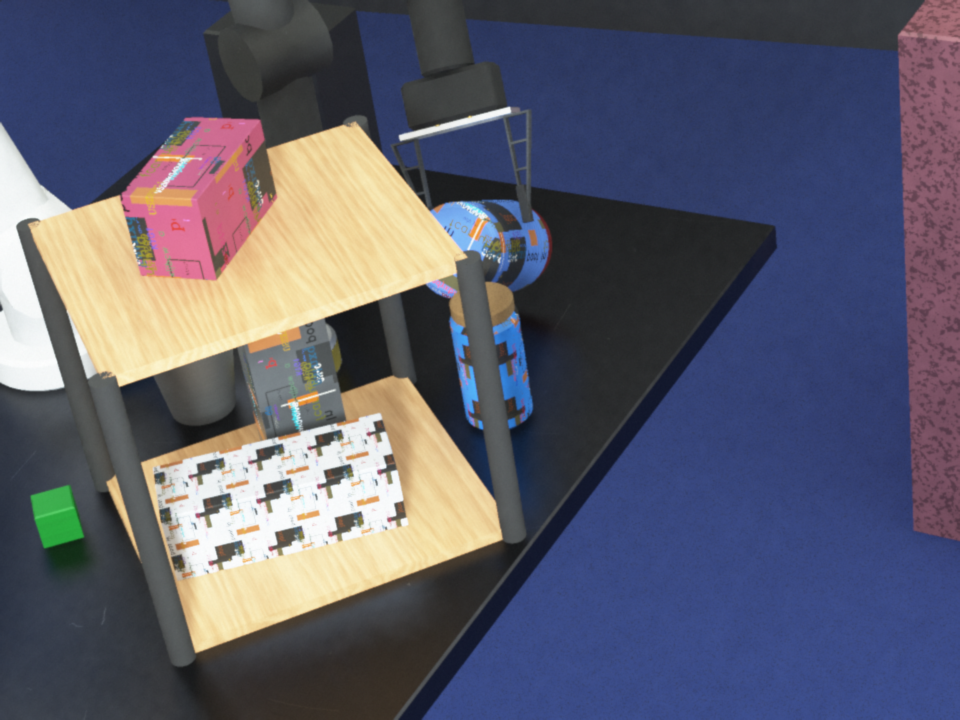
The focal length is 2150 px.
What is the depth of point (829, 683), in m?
2.944
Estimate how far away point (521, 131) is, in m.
4.351
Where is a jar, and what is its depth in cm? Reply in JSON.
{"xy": [497, 242], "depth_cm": 195.0}
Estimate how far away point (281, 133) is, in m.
2.227
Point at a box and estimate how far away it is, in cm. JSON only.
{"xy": [199, 198], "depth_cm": 163.5}
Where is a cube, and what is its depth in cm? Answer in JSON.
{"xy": [57, 516], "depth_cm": 186.5}
